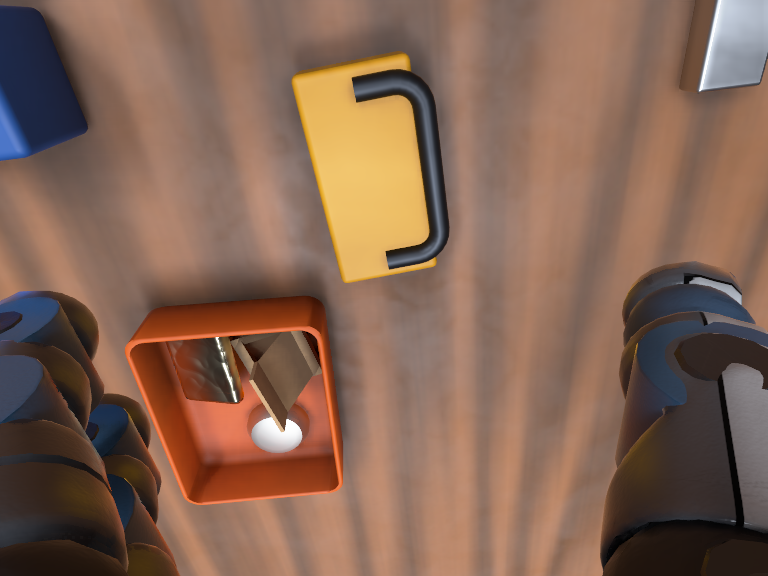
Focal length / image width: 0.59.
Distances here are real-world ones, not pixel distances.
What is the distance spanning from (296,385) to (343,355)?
37 mm

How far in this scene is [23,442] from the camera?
2.30 inches

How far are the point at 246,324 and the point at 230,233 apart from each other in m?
0.049

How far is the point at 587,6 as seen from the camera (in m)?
0.203

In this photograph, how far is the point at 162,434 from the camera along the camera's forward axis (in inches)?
10.35

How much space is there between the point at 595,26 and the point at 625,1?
0.049 feet

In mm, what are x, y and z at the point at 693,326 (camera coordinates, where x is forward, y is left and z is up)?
(83, -55, -7)

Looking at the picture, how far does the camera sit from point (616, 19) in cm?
20.6

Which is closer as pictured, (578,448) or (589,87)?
(589,87)

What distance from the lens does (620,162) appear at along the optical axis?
238 millimetres

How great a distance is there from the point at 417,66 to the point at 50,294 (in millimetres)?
174

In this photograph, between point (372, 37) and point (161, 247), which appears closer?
point (372, 37)

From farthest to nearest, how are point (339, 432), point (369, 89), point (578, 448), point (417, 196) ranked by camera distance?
point (578, 448), point (339, 432), point (417, 196), point (369, 89)

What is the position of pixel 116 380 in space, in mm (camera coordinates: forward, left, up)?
(284, 164, -57)

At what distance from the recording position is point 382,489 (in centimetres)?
35.2

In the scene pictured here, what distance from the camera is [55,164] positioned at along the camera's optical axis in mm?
220

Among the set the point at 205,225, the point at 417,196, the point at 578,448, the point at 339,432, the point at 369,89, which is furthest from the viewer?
the point at 578,448

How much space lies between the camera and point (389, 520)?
0.371m

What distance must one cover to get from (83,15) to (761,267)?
0.373 metres

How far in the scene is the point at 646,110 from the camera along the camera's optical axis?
226 mm

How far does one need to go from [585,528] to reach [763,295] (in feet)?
0.775

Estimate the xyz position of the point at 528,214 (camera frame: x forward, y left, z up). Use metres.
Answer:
(0.249, -0.078, 0.040)

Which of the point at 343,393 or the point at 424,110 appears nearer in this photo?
the point at 424,110
